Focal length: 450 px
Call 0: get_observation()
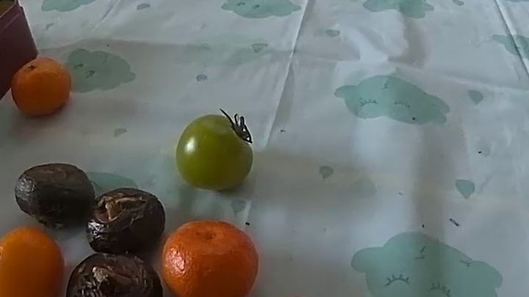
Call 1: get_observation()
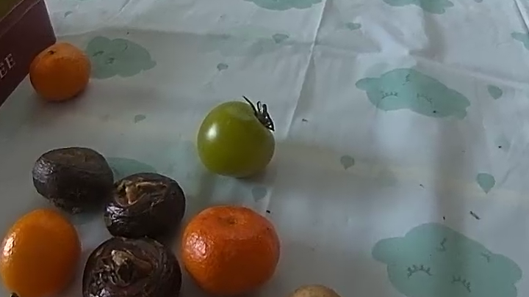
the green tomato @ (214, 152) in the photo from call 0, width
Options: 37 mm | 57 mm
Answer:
37 mm
